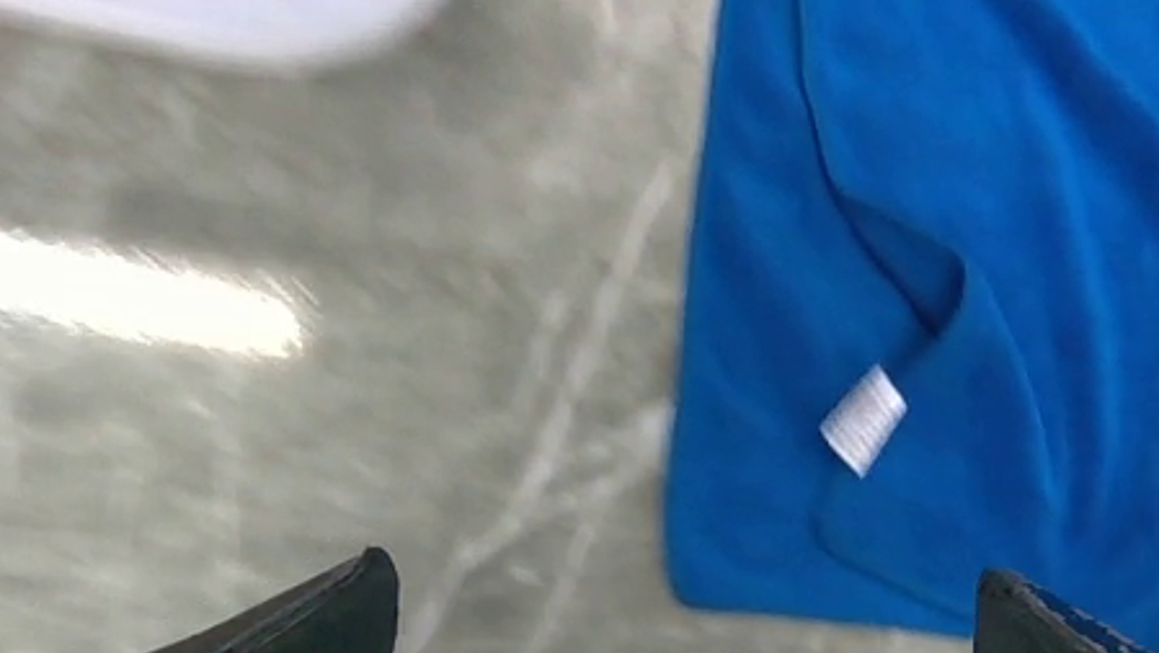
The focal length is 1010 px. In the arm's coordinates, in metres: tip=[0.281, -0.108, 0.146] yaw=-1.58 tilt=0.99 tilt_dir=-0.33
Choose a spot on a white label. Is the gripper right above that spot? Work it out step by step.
White label: at (860, 427)
Going straight down, the gripper lands at: (480, 543)
Gap right in the picture ≈ 0.116 m
Gap up in the picture ≈ 0.036 m
Picture right, in the arm's axes = (cos(yaw), sin(yaw)) = (cos(-1.58), sin(-1.58)) = (-0.009, -1.000)
Picture up, in the arm's axes = (-sin(yaw), cos(yaw)) = (1.000, -0.009)
Move = gap right × picture right + gap up × picture up = 0.116 × (-0.009, -1.000) + 0.036 × (1.000, -0.009) = (0.035, -0.116) m
New position = tip + move = (0.281, -0.108) + (0.035, -0.116) = (0.316, -0.224) m
Length of the move = √(0.035² + (-0.116)²) = 0.121 m
Lined up (within 0.02 m)? 0.121 ≥ 0.02, so no
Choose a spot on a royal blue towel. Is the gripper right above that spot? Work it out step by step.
Royal blue towel: at (1054, 148)
Going straight down, the gripper lands at: (480, 543)
Gap right in the picture ≈ 0.187 m
Gap up in the picture ≈ 0.134 m
Picture right, in the arm's axes = (cos(yaw), sin(yaw)) = (cos(-1.58), sin(-1.58)) = (-0.009, -1.000)
Picture up, in the arm's axes = (-sin(yaw), cos(yaw)) = (1.000, -0.009)
Move = gap right × picture right + gap up × picture up = 0.187 × (-0.009, -1.000) + 0.134 × (1.000, -0.009) = (0.132, -0.188) m
New position = tip + move = (0.281, -0.108) + (0.132, -0.188) = (0.413, -0.296) m
Length of the move = √(0.132² + (-0.188)²) = 0.230 m
Lined up (within 0.02 m)? 0.230 ≥ 0.02, so no
